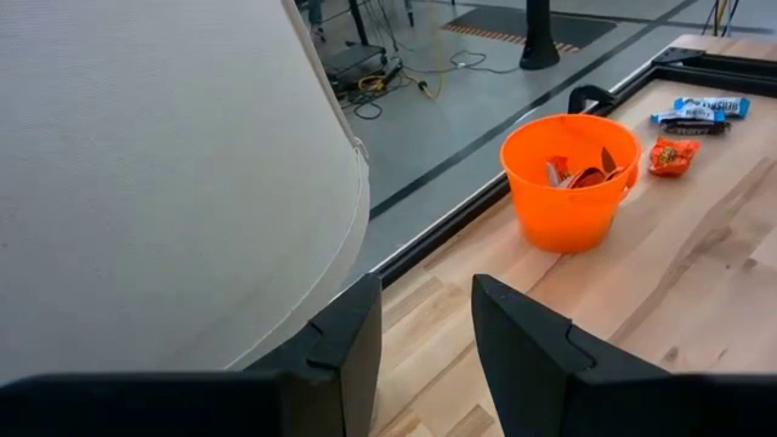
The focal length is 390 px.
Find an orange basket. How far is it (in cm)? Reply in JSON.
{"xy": [565, 214], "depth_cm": 42.7}
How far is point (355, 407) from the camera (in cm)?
6.8
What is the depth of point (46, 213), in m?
0.119
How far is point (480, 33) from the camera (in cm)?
329.5
